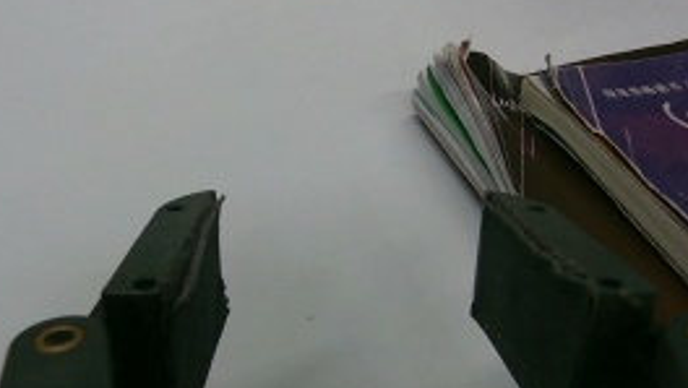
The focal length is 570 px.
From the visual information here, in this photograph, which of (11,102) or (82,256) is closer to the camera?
(82,256)

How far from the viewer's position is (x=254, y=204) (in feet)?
0.535

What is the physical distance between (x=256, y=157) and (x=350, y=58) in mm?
64

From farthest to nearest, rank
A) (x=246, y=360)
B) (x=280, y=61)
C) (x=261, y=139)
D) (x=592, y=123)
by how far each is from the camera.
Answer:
(x=280, y=61) > (x=261, y=139) > (x=592, y=123) > (x=246, y=360)

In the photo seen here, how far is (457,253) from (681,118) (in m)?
0.080

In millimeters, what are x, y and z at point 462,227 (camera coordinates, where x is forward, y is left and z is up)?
(160, -32, -9)

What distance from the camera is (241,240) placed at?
15.4 centimetres

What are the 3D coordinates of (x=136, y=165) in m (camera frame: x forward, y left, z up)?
(0.173, 0.065, 0.009)

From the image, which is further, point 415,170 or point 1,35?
point 1,35

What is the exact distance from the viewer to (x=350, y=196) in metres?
0.167

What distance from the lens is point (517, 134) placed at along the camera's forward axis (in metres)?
0.170

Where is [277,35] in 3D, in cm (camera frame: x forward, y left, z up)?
(22.7, 2.7, 6.4)

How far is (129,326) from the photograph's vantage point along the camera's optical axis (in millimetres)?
70

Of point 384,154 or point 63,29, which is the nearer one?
point 384,154

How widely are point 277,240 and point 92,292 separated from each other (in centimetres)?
5.0

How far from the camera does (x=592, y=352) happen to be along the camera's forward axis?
72 millimetres

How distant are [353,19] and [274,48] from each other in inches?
1.50

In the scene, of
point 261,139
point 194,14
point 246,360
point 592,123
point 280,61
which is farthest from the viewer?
point 194,14

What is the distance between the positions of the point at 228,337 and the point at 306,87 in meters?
0.102

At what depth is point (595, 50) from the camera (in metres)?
0.224

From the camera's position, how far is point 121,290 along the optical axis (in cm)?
7.1

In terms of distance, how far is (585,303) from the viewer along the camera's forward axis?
72 millimetres

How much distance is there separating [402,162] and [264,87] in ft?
0.199
